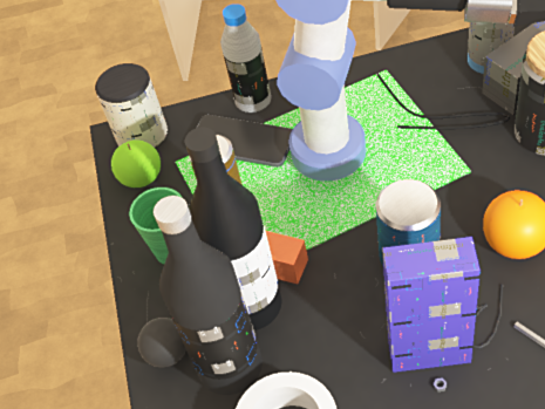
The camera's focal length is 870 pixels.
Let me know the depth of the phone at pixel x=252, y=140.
approximately 1206 millimetres
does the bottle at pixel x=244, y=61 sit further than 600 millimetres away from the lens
yes
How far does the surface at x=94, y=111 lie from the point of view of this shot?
approximately 2497 millimetres
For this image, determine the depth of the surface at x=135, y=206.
approximately 1066 millimetres
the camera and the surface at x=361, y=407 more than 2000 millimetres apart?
no
